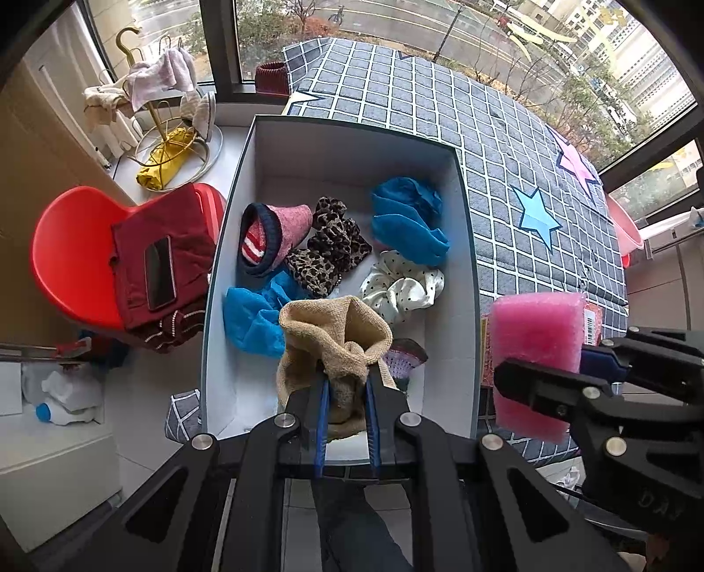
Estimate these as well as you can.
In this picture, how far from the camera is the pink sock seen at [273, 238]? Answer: 217 mm
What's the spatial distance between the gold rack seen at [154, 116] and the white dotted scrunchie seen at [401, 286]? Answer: 974 mm
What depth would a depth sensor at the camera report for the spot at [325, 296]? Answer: 230 mm
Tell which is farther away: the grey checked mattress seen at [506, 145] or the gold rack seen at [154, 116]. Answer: the gold rack
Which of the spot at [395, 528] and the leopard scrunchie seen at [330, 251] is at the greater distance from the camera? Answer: the spot at [395, 528]
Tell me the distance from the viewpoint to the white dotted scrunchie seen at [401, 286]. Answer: 249 mm
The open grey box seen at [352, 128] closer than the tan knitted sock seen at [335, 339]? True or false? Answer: false
